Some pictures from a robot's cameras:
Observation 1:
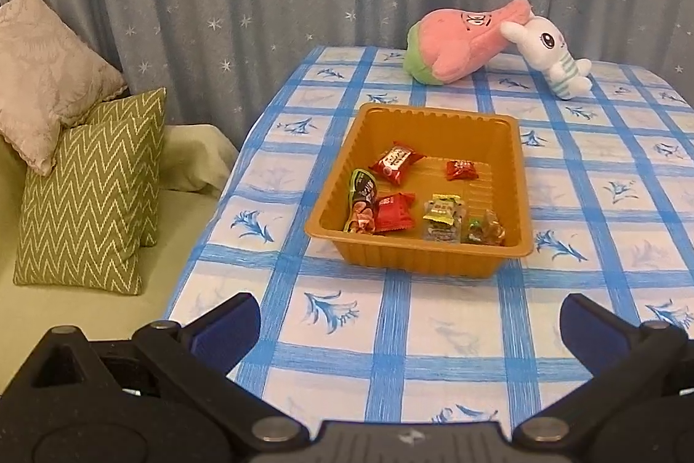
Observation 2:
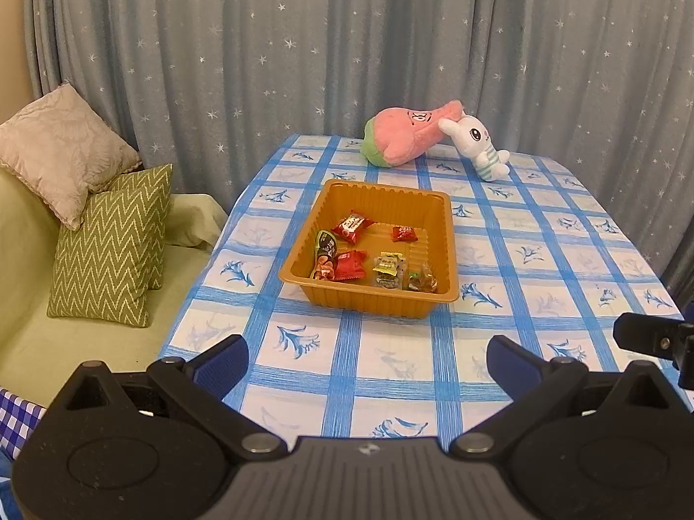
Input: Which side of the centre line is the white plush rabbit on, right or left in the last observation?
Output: right
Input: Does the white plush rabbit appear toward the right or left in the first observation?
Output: right
